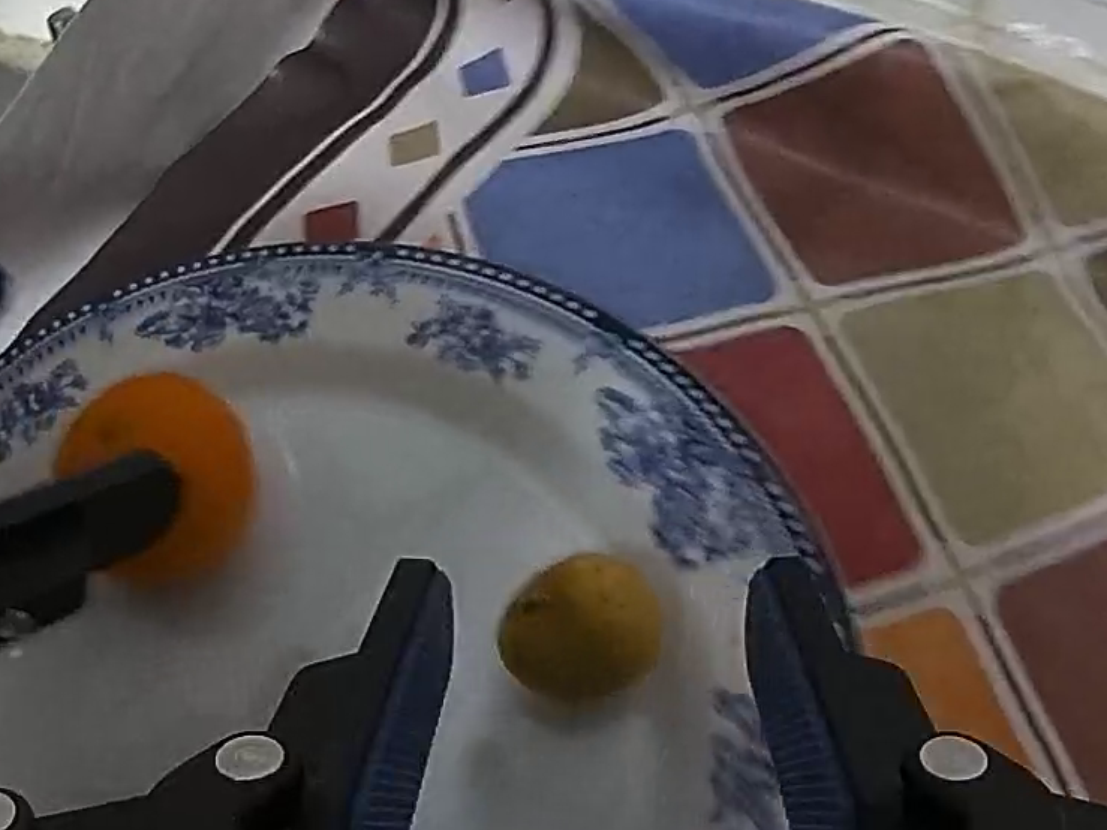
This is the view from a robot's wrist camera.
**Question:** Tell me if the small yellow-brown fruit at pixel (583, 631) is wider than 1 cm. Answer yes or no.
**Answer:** yes

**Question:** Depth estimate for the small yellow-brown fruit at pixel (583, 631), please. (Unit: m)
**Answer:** 0.149 m

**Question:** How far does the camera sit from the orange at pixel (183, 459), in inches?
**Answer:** 6.1 in

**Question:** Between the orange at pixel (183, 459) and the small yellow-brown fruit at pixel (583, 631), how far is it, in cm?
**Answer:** 7.8 cm

